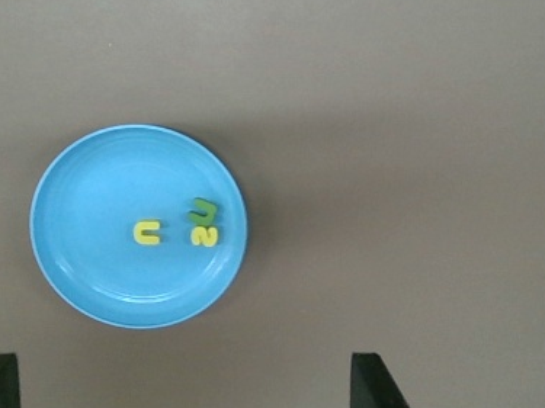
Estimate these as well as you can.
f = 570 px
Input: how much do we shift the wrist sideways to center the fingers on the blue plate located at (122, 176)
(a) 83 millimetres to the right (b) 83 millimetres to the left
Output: (b) 83 millimetres to the left
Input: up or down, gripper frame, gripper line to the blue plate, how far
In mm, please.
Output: 8 millimetres up
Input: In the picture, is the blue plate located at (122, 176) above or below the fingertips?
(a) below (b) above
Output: (b) above
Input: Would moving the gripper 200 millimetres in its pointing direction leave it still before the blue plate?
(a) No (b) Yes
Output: (b) Yes
